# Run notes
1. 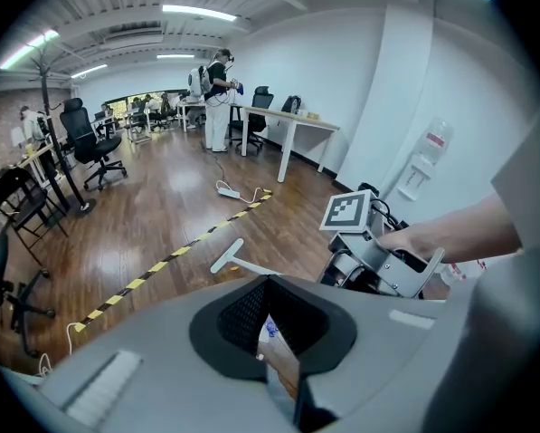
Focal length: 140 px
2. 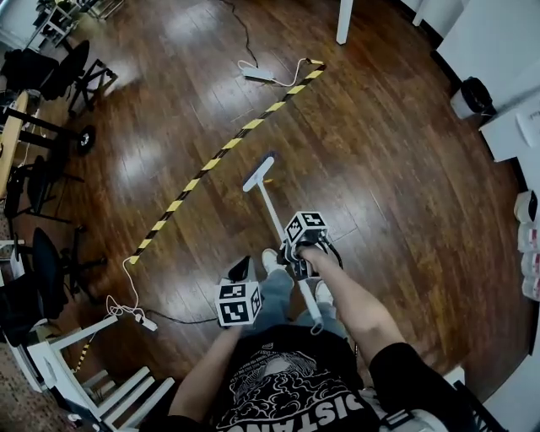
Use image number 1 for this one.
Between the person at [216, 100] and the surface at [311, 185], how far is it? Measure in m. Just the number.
1.88
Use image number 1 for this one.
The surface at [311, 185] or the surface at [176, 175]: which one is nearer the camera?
surface at [176, 175]
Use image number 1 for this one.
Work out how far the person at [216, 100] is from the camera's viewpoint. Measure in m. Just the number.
1.57
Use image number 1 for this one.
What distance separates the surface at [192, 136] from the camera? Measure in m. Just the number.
2.61
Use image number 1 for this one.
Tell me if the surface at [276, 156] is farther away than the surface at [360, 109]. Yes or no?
Yes
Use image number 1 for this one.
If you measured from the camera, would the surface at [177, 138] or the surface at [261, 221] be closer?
surface at [261, 221]
